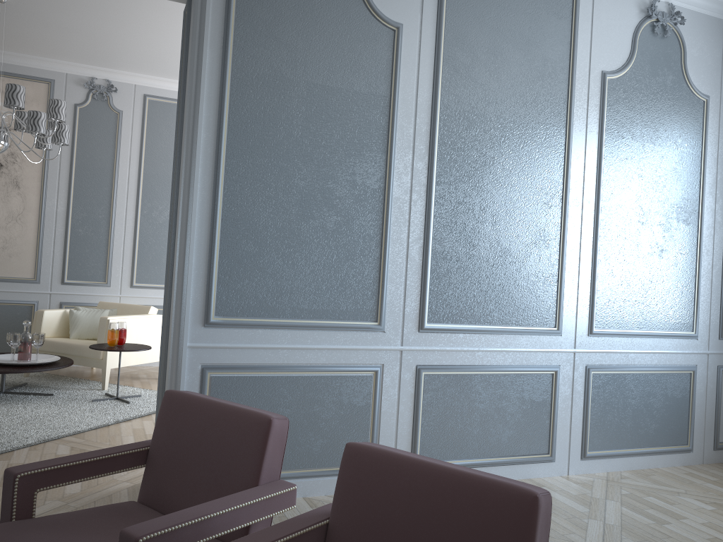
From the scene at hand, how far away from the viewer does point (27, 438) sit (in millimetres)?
3344

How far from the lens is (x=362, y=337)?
113 inches

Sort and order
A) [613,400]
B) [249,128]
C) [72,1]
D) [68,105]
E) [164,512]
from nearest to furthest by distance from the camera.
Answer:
[164,512]
[249,128]
[613,400]
[72,1]
[68,105]

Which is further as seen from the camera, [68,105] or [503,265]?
[68,105]

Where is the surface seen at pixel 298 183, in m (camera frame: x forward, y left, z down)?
(2.75, 0.28, -0.33)

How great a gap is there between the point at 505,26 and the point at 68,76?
426cm

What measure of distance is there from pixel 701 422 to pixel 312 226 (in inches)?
104

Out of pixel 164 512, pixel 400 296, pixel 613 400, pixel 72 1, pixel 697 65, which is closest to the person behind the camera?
pixel 164 512

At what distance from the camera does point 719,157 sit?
3.75 meters

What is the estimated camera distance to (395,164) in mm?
2929

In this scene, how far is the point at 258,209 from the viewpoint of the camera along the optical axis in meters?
2.68

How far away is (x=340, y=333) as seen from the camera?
2823 mm

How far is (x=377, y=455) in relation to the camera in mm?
1316

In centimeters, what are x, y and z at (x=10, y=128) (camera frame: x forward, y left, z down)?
(552, 309, -116)

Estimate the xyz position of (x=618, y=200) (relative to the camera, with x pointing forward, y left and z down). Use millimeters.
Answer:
(3451, -1419, -327)

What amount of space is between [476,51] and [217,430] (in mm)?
2279

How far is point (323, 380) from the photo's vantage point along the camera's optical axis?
279cm

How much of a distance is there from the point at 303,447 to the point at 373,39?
1.87 metres

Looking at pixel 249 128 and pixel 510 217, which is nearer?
pixel 249 128

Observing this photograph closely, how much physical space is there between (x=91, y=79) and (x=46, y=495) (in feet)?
14.0

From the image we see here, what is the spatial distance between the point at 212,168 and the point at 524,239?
5.24 feet

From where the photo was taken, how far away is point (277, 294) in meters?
2.71

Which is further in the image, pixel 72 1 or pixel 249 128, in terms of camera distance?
pixel 72 1
